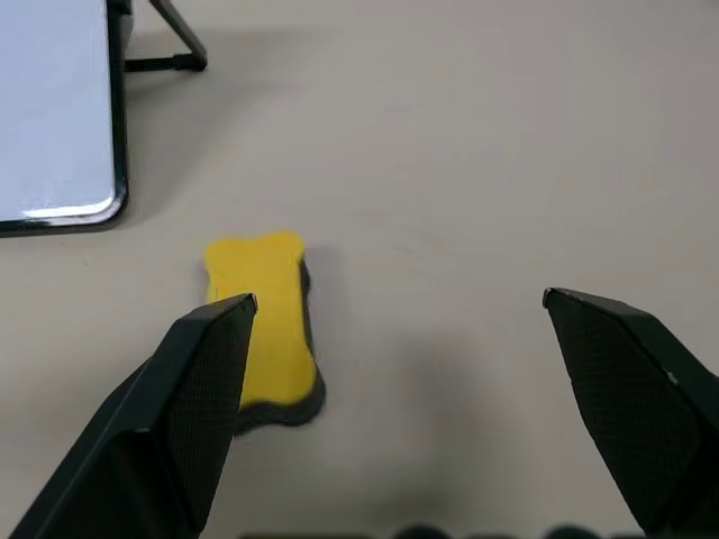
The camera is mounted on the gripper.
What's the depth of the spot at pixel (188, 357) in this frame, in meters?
About 0.068 m
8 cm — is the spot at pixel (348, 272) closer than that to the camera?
No
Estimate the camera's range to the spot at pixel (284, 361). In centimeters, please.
About 13.2 cm
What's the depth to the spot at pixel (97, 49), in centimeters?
About 17.4 cm
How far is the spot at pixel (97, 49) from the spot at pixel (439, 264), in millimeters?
About 159 mm
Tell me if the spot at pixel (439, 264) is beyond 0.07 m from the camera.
Yes
